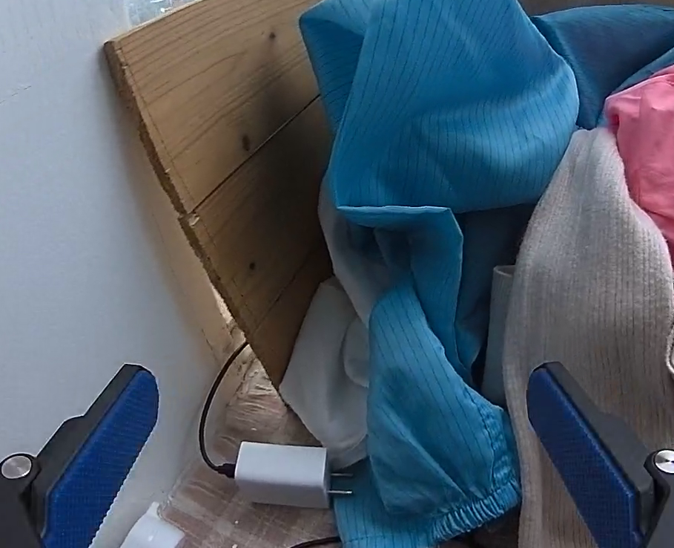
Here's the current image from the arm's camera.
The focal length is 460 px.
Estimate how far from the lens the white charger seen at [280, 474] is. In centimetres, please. ~25.0 cm.
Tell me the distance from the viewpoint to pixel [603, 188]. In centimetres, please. ~21.2 cm.
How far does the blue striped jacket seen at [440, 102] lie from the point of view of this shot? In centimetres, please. ~22.2 cm.
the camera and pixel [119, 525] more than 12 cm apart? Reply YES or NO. YES.
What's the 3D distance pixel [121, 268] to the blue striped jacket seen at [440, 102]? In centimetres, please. ~18.1 cm.
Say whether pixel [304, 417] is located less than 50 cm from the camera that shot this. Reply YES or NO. YES.
